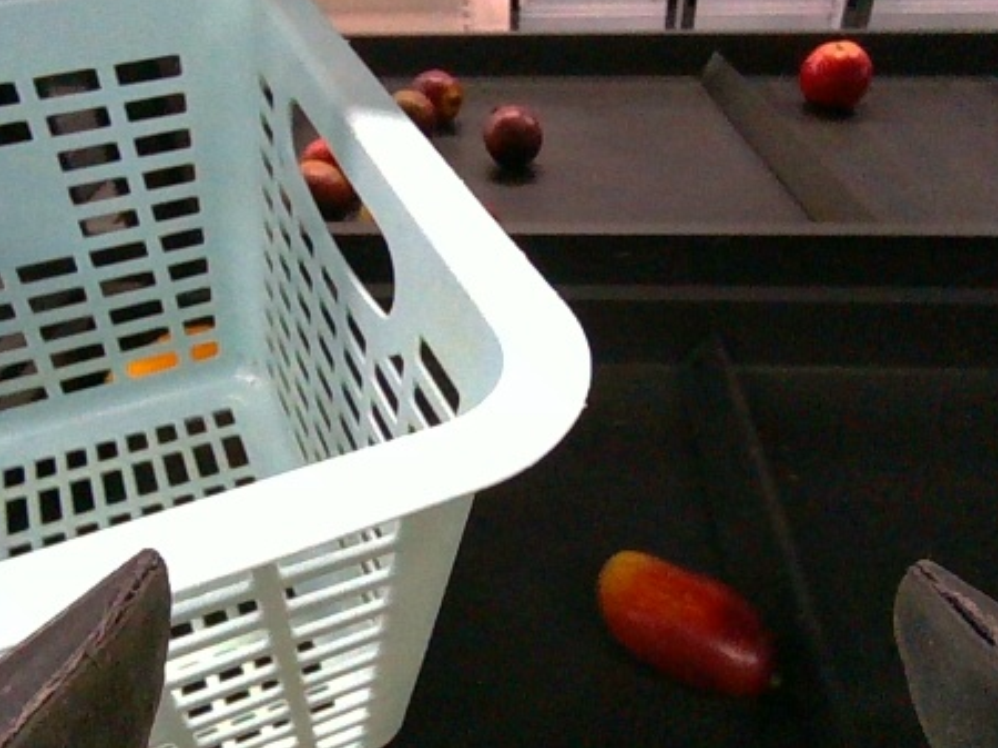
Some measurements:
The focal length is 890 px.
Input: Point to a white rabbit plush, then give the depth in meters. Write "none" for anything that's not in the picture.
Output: none
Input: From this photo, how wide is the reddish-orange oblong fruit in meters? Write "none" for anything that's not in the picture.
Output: about 0.068 m
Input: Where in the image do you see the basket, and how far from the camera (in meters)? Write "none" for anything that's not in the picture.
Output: (x=418, y=358), 0.238 m
